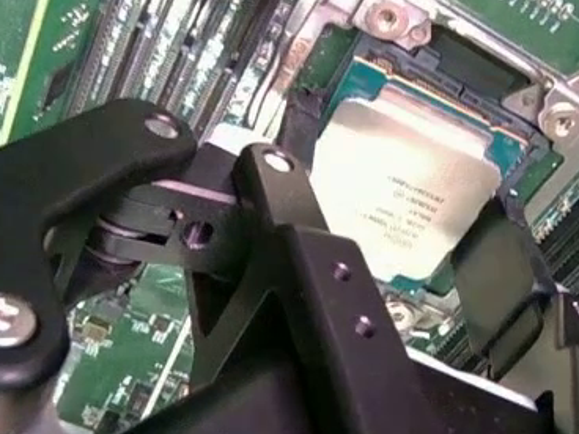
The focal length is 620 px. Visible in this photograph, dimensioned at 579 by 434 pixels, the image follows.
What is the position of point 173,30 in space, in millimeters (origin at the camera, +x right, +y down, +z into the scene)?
(-25, -40, 137)

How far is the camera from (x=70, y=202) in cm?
8.4

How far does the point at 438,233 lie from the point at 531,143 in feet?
0.100

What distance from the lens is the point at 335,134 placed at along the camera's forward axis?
138 mm

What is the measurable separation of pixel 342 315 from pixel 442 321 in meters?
0.107

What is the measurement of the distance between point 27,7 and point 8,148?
0.069m

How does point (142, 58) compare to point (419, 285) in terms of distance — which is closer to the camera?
point (142, 58)

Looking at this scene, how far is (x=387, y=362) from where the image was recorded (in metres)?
0.074

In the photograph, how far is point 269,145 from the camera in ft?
0.374

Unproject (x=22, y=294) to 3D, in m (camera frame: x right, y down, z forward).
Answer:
(-0.028, 0.008, 0.068)

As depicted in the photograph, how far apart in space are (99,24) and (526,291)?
0.346ft

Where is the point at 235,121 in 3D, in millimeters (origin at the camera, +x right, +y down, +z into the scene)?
(-12, -22, 148)

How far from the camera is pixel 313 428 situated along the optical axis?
7.0 centimetres

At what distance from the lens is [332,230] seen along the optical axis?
0.150 meters

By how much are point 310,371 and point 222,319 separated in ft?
0.110

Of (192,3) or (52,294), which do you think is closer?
(52,294)

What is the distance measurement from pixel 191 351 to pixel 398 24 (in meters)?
0.122

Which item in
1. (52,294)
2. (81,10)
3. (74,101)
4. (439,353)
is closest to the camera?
(52,294)

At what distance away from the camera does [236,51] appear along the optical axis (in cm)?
13.9

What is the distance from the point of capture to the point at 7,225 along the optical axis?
0.247 ft

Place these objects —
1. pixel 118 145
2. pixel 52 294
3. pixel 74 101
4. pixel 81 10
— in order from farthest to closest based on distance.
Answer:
pixel 74 101
pixel 81 10
pixel 118 145
pixel 52 294

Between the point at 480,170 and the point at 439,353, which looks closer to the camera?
the point at 480,170

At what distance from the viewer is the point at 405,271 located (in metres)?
0.157
